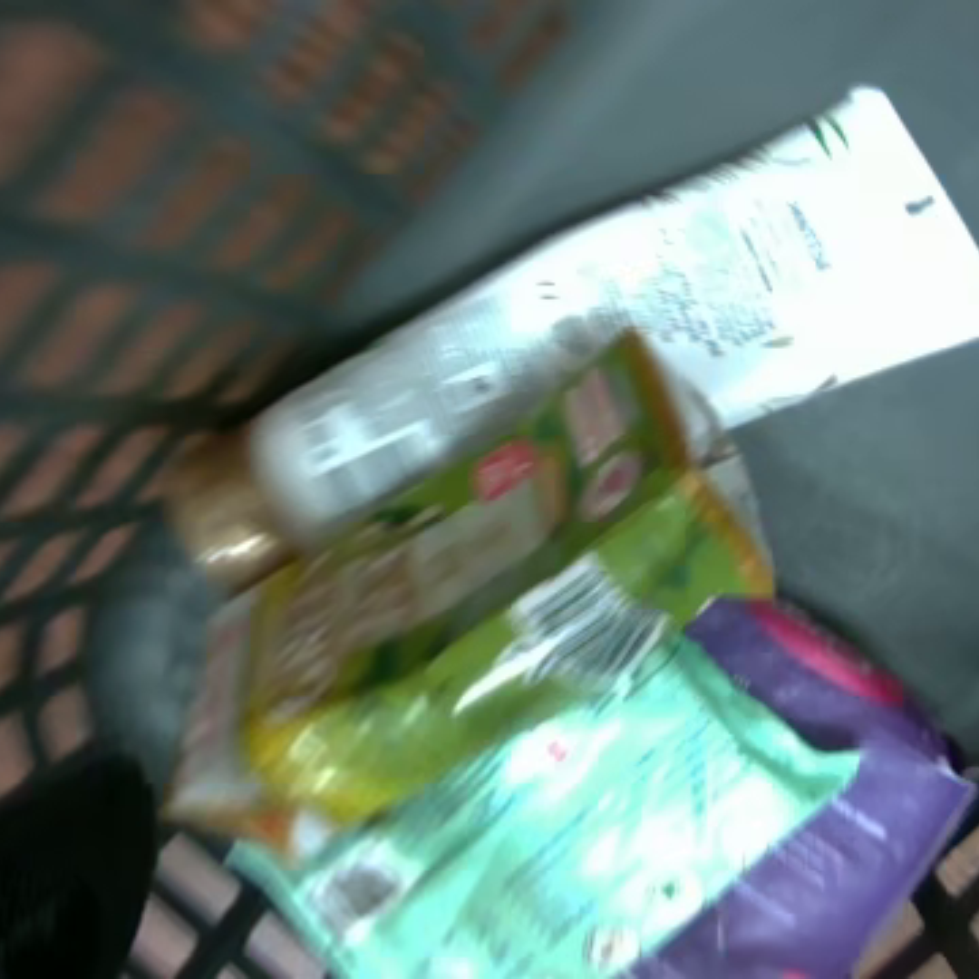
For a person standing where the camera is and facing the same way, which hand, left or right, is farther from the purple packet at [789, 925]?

left

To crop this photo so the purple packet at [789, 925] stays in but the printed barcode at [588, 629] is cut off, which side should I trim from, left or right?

left

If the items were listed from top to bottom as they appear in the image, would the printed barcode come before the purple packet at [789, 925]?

yes

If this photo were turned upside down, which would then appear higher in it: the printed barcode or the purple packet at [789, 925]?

the purple packet

